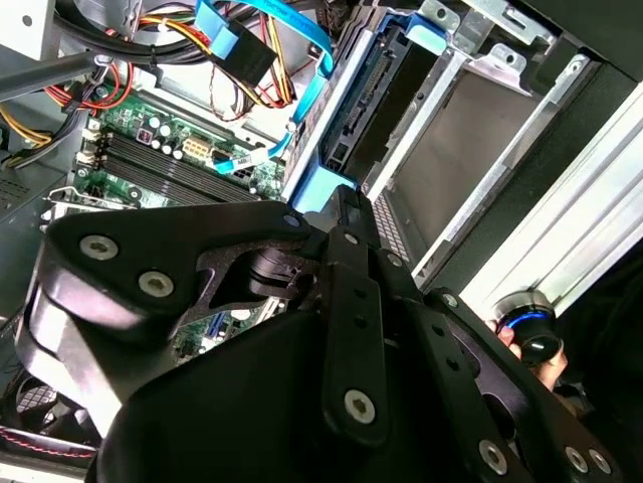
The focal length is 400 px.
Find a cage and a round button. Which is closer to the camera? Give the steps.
Cage: pixel (452, 130), depth ~ 28.4 cm
Round button: pixel (529, 324), depth ~ 41.2 cm
Compare the depths: 28.4 < 41.2
Closer to the camera: cage
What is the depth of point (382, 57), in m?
0.17
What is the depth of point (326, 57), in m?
0.23
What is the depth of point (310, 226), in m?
0.12
